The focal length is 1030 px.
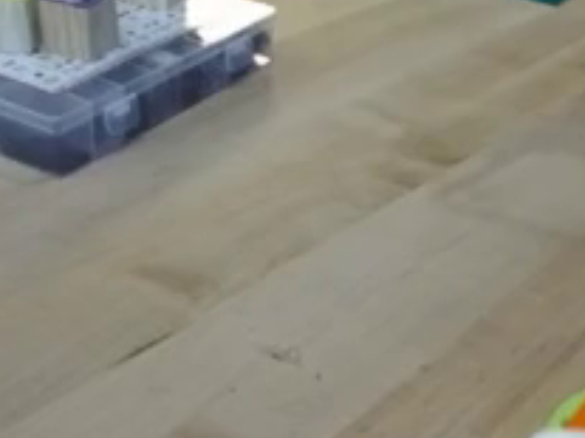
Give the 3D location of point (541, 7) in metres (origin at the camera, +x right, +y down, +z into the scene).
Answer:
(0.190, -0.162, 0.779)

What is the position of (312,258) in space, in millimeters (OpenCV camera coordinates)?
(10, 19, 485)

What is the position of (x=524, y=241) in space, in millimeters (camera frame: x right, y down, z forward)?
(115, 11, 502)

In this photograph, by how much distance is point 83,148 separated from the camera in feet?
1.84

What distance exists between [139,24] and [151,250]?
0.601ft

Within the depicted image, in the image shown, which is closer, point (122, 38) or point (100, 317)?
point (100, 317)

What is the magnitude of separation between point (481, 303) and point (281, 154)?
15.9 centimetres

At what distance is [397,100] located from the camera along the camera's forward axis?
0.63 m

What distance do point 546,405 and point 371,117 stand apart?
25.4 cm

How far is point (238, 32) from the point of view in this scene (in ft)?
2.08

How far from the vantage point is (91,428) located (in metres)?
0.39

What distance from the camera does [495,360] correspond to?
0.42 metres

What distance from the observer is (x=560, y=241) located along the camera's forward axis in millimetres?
503

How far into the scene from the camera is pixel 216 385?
0.41 meters

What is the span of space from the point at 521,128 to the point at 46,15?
26.9cm

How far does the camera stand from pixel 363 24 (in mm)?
729

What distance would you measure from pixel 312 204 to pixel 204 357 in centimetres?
12.6

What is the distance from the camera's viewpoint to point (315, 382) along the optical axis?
0.41m

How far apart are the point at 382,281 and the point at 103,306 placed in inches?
4.75
